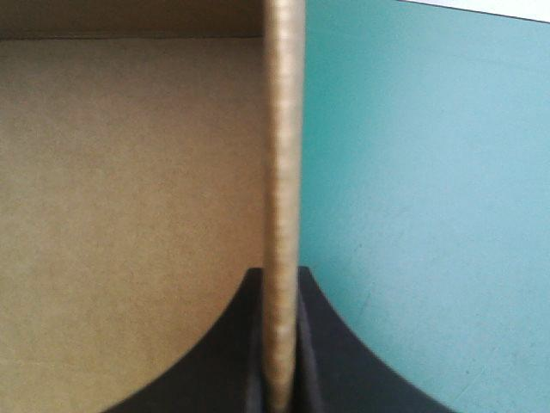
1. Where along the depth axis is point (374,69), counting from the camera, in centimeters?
Depth: 40.0 cm.
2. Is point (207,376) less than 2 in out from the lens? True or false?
False
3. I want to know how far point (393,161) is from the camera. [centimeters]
That's 36.0 cm.
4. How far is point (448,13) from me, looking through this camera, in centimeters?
Maybe 40.5 cm.
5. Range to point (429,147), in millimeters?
Depth: 358 mm.
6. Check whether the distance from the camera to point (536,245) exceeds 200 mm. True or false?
True
